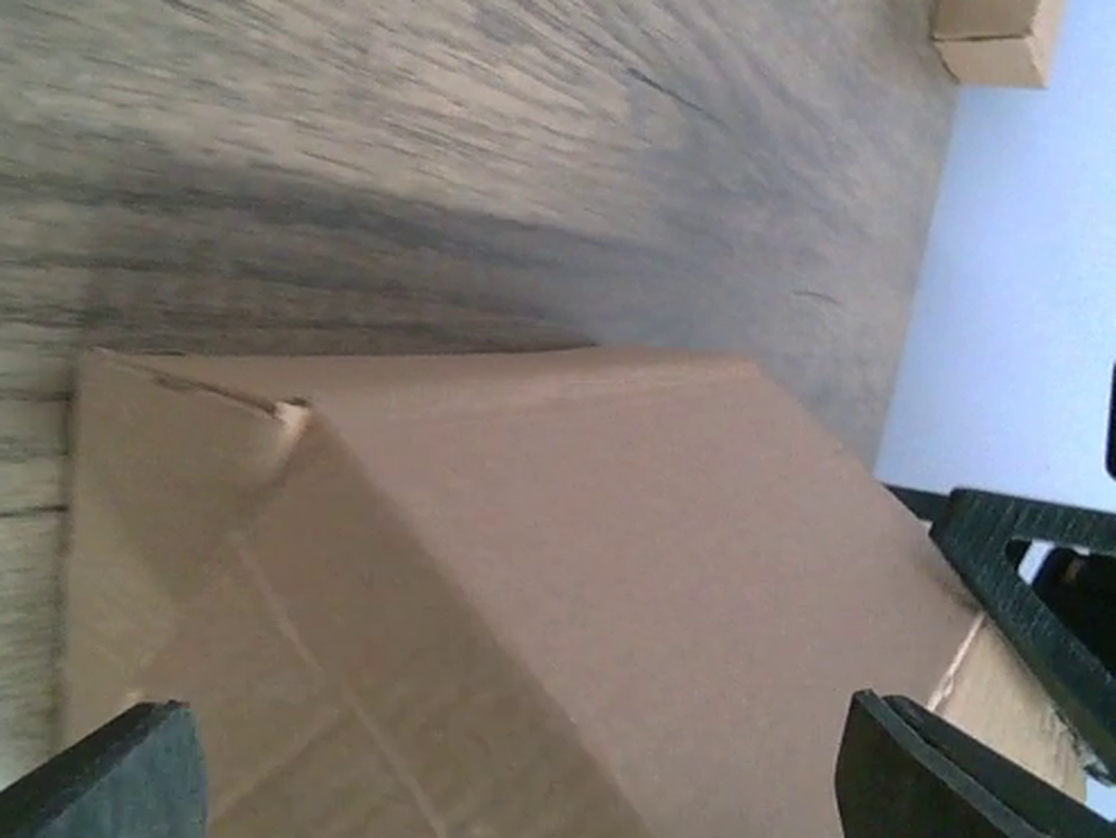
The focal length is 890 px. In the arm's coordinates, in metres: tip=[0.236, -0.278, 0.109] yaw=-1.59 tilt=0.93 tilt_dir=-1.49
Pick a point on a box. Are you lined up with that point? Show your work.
Box: at (519, 633)
Going straight down, the gripper lands at: (43, 507)
Error right in the picture ≈ 0.019 m
Error up in the picture ≈ -0.001 m
Picture right, in the arm's axes = (cos(yaw), sin(yaw)) = (cos(-1.59), sin(-1.59)) = (-0.019, -1.000)
Picture up, in the arm's axes = (-sin(yaw), cos(yaw)) = (1.000, -0.019)
Move = error right · picture right + error up · picture up = 0.019 · (-0.019, -1.000) + (-0.001) · (1.000, -0.019) = (-0.001, -0.019) m
Goal = tip + move = (0.236, -0.278) + (-0.001, -0.019) = (0.235, -0.297) m
Length of the move = √((-0.001)² + (-0.019)²) = 0.019 m
Lined up (within 0.02 m)? 0.019 < 0.02, so yes
